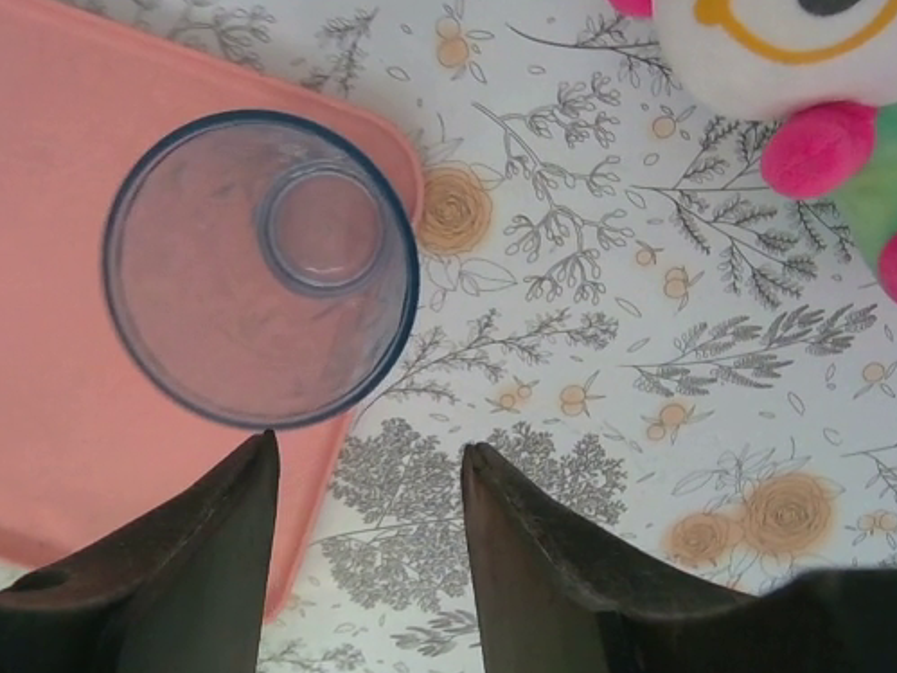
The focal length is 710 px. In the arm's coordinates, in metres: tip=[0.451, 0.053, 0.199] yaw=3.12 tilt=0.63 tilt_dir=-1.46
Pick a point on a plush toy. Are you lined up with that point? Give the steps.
Plush toy: at (806, 60)
Where the gripper would land, going straight down: (413, 307)
Error right in the image ≈ 0.128 m
Error up in the image ≈ 0.095 m
Image right, in the arm's axes = (cos(yaw), sin(yaw)) = (cos(3.12), sin(3.12)) = (-1.000, 0.022)
Image up, in the arm's axes = (-sin(yaw), cos(yaw)) = (-0.022, -1.000)
Move = error right × image right + error up × image up = 0.128 × (-1.000, 0.022) + 0.095 × (-0.022, -1.000) = (-0.130, -0.092) m
Target = tip + move = (0.451, 0.053) + (-0.130, -0.092) = (0.321, -0.039) m
Length of the move = √((-0.130)² + (-0.092)²) = 0.159 m
Lined up (within 0.02 m)? 0.159 ≥ 0.02, so no
